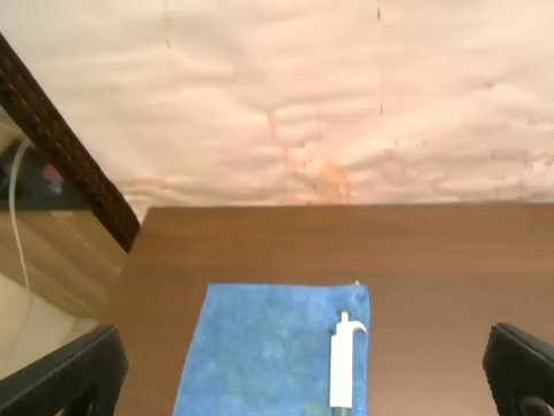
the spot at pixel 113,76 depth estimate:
60.8cm
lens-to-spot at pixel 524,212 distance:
66.4cm
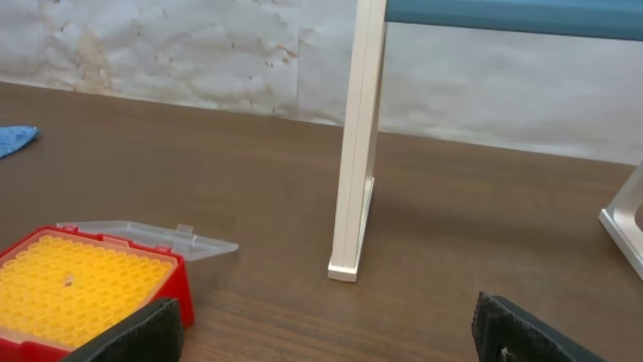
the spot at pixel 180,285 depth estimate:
27.7cm
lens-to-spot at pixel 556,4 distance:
25.8cm
